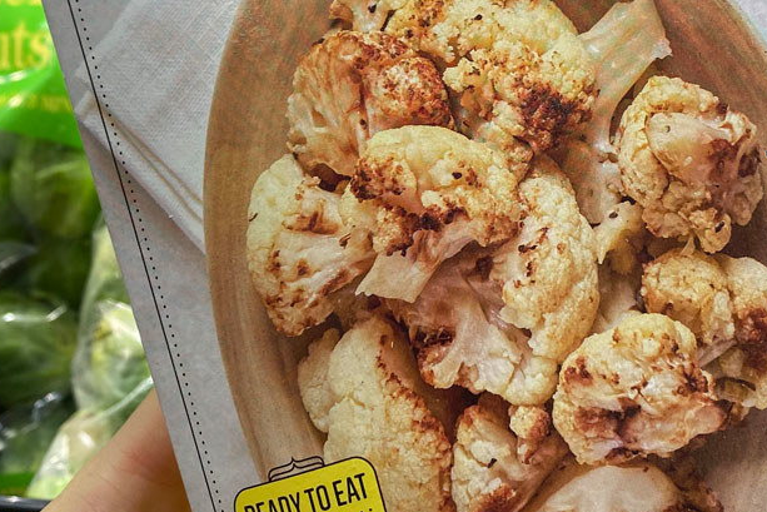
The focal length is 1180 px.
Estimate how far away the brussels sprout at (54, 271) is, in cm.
37.7
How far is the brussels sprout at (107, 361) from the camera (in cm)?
34.5
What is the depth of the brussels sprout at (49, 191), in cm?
37.1
